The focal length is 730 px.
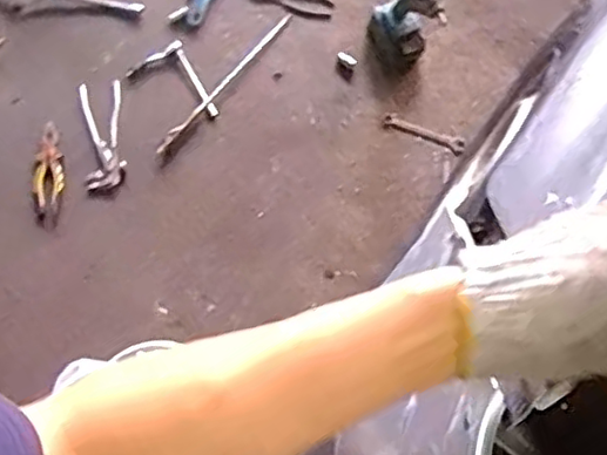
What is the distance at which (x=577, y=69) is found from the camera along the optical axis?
68.2cm

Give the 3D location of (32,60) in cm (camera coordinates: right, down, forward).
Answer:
(-63.0, -38.9, 163.5)

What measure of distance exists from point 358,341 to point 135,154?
4.277ft

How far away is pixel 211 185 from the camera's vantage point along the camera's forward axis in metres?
1.57

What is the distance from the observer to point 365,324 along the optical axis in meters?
0.35

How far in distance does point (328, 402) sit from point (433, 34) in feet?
4.85

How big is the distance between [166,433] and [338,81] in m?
1.41

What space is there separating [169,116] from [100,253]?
34.1 centimetres

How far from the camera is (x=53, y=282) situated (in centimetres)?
155.0

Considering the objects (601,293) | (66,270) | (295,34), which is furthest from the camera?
(295,34)

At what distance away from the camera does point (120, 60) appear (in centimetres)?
162.5

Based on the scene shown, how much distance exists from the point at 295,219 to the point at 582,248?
125.7cm

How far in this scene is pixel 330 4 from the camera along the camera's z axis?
1.76 meters

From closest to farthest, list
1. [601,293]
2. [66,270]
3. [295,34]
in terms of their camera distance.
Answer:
[601,293], [66,270], [295,34]

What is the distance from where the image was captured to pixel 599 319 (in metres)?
0.33

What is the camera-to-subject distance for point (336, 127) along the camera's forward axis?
1647 mm

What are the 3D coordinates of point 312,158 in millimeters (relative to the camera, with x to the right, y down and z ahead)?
(19, -152, 1612)

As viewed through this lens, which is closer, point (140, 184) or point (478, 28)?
point (140, 184)

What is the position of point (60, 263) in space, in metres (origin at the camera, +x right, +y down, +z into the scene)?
(-0.533, 0.079, 1.552)

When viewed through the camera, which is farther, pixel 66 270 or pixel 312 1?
pixel 312 1

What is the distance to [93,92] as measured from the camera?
63.20 inches

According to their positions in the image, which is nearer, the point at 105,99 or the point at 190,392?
the point at 190,392

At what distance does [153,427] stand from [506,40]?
1.66 m
